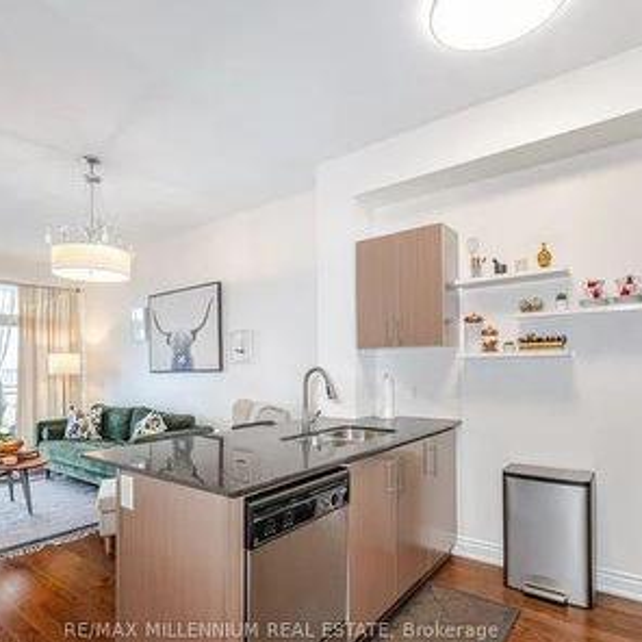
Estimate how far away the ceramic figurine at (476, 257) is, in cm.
292.5
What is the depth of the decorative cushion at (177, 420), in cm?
489.1
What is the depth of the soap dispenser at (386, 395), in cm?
318.8
